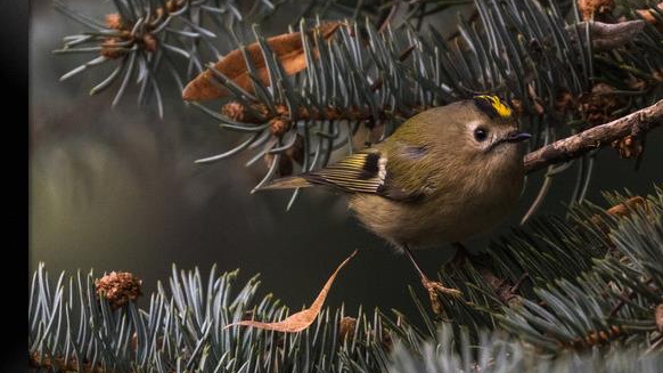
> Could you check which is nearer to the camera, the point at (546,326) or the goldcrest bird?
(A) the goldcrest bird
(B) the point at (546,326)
B
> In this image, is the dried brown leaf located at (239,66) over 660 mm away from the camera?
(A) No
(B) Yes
A
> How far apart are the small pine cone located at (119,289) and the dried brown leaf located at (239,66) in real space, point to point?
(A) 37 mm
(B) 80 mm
B
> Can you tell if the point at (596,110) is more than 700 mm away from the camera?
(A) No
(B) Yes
A
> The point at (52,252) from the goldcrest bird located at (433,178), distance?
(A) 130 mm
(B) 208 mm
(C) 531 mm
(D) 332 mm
A
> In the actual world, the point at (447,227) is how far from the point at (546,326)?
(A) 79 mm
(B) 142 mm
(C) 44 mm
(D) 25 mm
A
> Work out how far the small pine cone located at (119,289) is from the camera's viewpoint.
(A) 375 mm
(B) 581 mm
A
